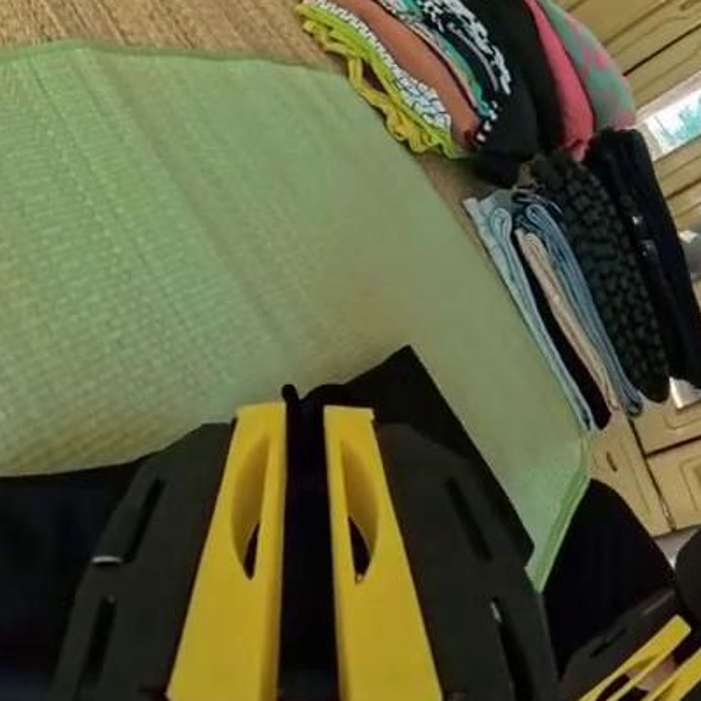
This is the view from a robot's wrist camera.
> Camera-to-spot at column 249, row 271 range, in cm? Roughly is fine.
The camera is 41 centimetres from the spot at column 249, row 271.
> depth of the spot at column 378, row 665
I need it in cm. Roughly is fine.
It's about 6 centimetres away.
> How do the spot at column 221, row 647 and the spot at column 77, row 483 compare, which is closer to the camera?
the spot at column 221, row 647
> At what distance from the camera does the spot at column 117, row 261 appear, in cm? Roughly is fine.
I'd say 32 centimetres.
> How far away from the viewer does the spot at column 462, row 84 sit, in cm? Roughly is fine.
Close to 71 centimetres.
> Straight-line distance, the spot at column 378, row 665 to the spot at column 249, row 271, in cm? Roughly is fine.
Just about 38 centimetres.
> What's the depth of the spot at column 518, row 413 in this frame, in cm? Roughly is fine.
63 centimetres or so.
> Kindly provide the distance between the spot at column 77, row 483 and the spot at column 221, row 647. I need it in cm. Roughly is fine.
Roughly 20 centimetres.
